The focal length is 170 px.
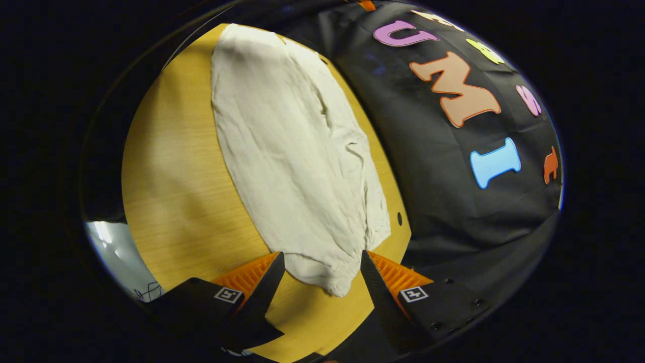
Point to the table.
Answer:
(176, 191)

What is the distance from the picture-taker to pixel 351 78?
60.8 cm

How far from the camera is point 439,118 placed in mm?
450

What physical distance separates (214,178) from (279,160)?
0.276 ft

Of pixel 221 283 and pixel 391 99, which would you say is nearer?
pixel 221 283

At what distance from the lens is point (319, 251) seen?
0.624ft

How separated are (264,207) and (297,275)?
3.82 inches

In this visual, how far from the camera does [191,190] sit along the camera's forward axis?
0.111m

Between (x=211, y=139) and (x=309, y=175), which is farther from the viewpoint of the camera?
(x=309, y=175)

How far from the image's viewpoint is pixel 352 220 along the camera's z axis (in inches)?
10.50

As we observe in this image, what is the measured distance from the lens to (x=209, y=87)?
13.9 centimetres

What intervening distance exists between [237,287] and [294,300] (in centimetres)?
10.7

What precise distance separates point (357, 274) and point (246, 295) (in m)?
0.226

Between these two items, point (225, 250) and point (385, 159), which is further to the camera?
point (385, 159)

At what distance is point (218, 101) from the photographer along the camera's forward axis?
0.473 ft

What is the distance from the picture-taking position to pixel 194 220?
106mm

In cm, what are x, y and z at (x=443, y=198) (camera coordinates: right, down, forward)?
(47.3, 5.9, 50.6)

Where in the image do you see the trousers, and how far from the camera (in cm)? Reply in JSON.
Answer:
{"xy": [297, 151], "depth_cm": 21.6}

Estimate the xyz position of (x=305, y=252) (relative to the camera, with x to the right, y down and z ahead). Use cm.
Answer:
(-2.1, 9.0, 17.5)
